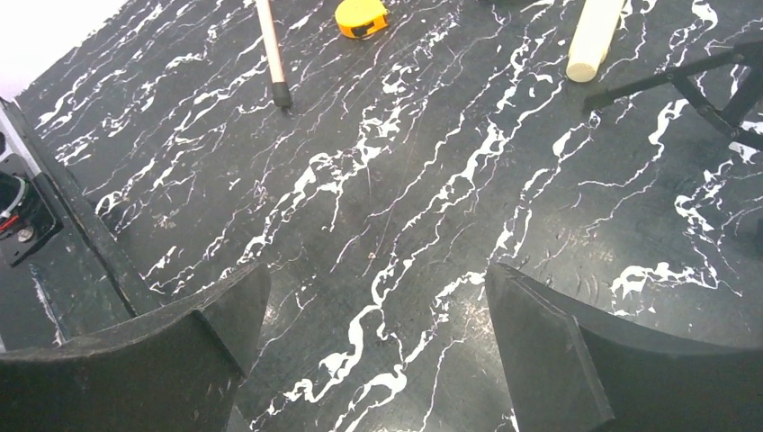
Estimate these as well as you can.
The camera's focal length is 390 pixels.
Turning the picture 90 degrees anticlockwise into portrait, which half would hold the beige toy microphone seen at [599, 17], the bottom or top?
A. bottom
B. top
B.
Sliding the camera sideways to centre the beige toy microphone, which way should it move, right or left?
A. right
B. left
A.
